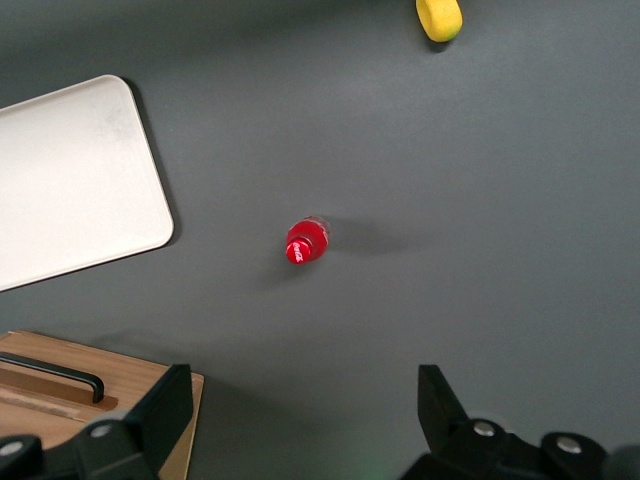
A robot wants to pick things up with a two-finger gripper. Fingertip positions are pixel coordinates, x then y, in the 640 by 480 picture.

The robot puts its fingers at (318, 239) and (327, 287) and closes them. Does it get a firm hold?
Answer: No

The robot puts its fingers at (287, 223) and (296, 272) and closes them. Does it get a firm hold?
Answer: Yes

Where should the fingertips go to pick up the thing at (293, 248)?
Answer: [[274, 234], [333, 256]]

